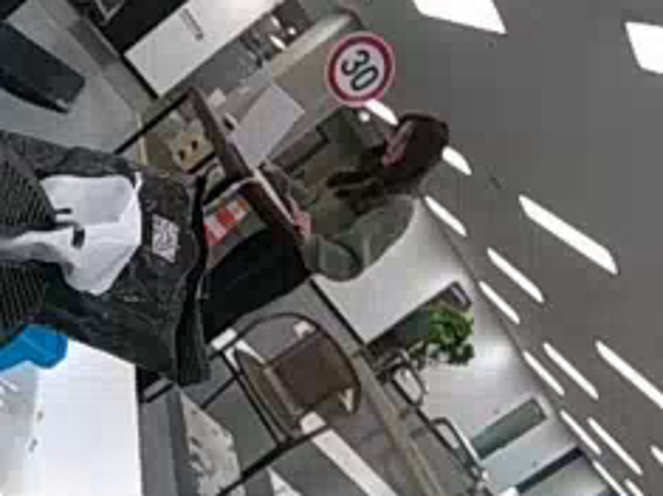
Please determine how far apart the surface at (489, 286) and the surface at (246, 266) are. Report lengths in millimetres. 4420 mm
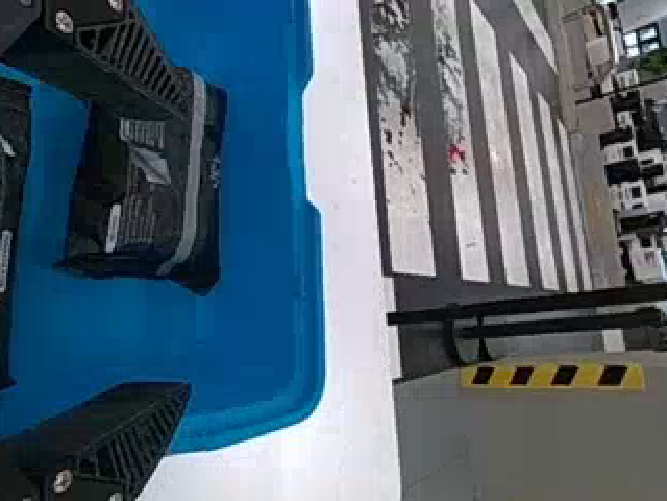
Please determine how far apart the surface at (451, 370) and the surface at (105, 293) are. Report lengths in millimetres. 2110 mm
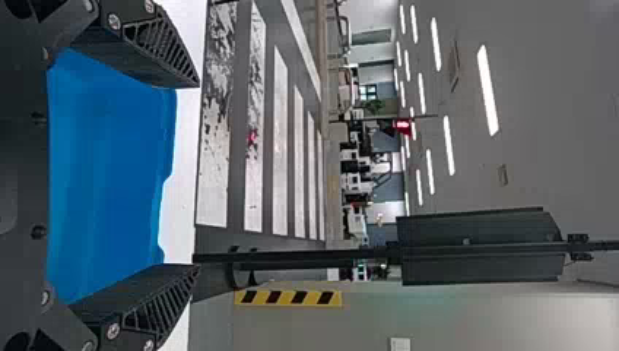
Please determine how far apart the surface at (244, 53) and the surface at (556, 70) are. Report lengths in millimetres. 2688 mm
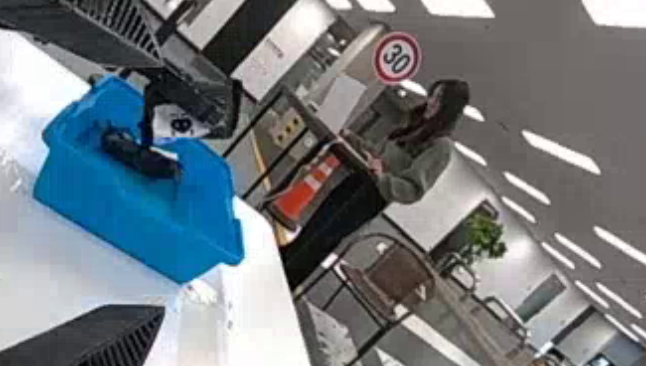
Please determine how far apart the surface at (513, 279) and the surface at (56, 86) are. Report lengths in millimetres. 5961 mm
